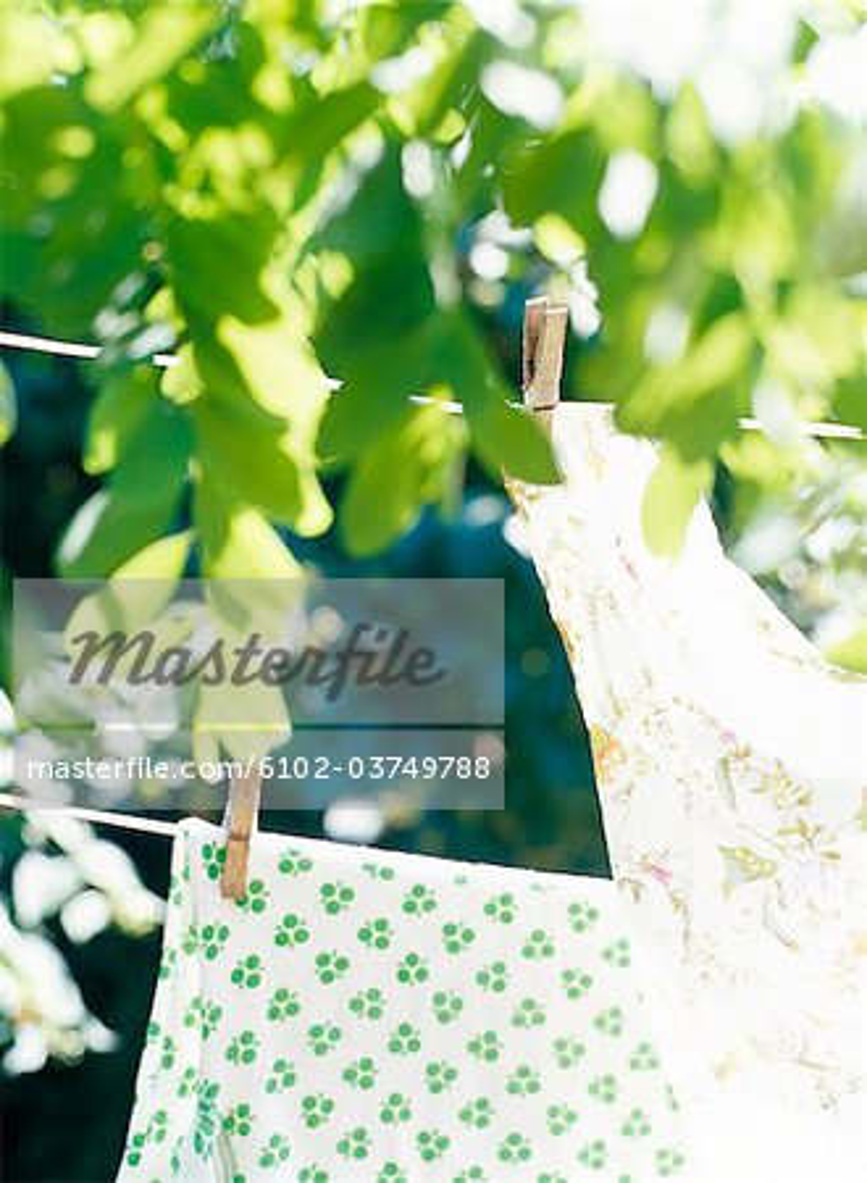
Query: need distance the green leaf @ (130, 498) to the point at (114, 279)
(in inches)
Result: 2.6 in
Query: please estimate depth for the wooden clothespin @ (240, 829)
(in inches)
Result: 62.0 in
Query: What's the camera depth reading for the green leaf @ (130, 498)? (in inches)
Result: 37.8 in
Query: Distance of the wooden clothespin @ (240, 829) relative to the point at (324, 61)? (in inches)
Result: 25.2 in
